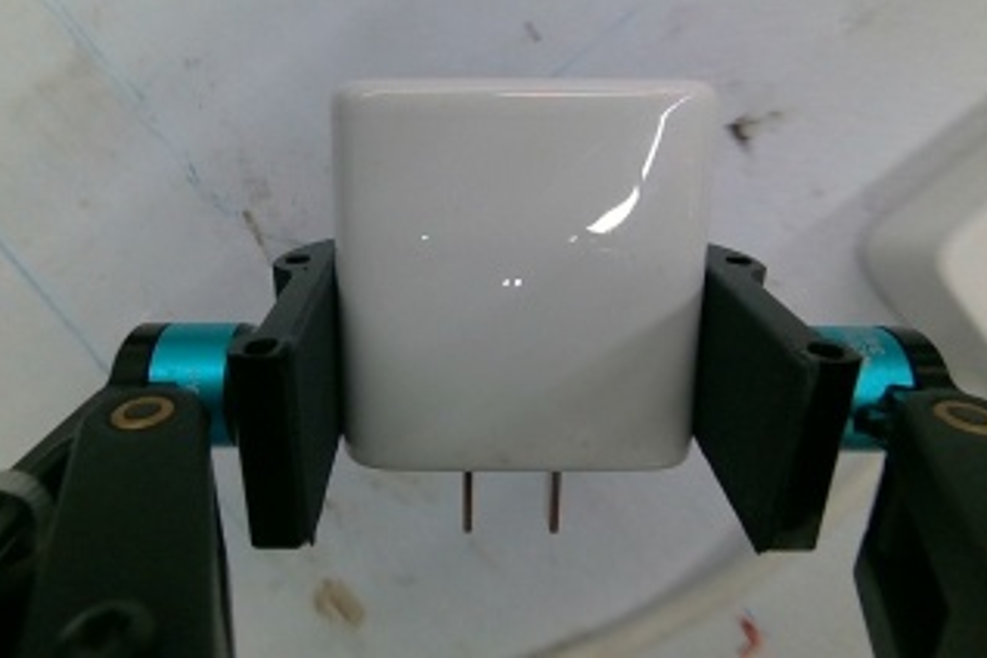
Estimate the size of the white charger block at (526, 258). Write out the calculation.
True span ≈ 5.3 cm
Edges: (526, 82), (526, 467)
Apparent span = 467 - 82 = 385 px
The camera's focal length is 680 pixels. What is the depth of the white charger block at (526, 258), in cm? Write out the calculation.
Distance from the camera = focal length · true span / apparent span = 680 · 5.3 / 385 = 9.4 cm
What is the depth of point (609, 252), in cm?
9.0
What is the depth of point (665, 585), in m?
0.182
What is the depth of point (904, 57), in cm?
16.6
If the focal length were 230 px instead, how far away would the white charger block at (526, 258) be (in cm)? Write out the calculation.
Distance from the camera = focal length · true span / apparent span = 230 · 5.3 / 385 = 3.2 cm
